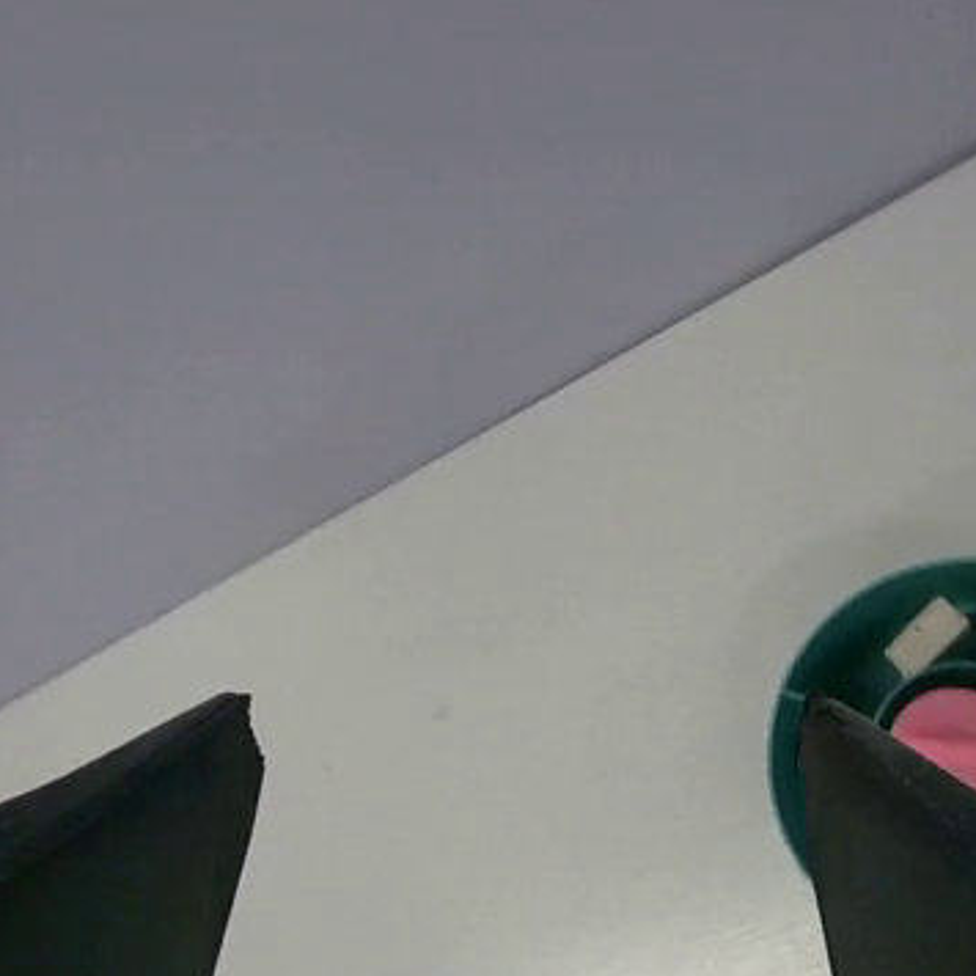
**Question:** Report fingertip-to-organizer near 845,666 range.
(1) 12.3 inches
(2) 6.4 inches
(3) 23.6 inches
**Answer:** (1) 12.3 inches

